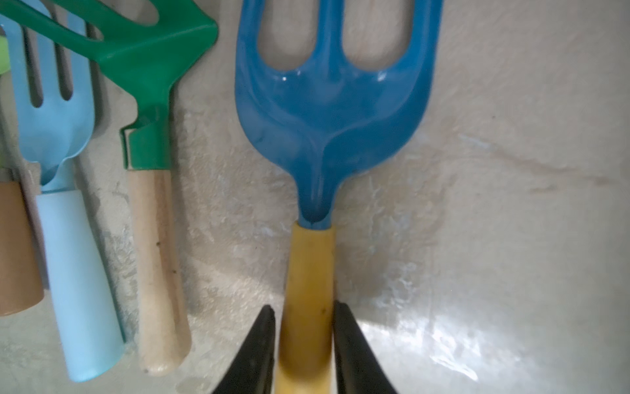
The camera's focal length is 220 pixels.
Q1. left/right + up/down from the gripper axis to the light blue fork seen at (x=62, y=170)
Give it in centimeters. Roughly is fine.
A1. Left 13 centimeters, up 5 centimeters.

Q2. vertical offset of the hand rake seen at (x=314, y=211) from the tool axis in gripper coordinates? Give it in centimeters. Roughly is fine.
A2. Up 4 centimeters.

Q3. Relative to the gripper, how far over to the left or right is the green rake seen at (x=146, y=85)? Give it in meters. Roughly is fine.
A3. Left 0.07 meters.

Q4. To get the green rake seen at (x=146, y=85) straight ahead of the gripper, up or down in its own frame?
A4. Up.

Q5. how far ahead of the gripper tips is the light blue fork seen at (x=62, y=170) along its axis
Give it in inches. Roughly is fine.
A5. Approx. 2 inches.

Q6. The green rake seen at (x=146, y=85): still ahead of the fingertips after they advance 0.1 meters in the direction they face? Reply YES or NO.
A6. NO.

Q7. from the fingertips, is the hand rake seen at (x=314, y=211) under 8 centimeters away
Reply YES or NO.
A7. YES.

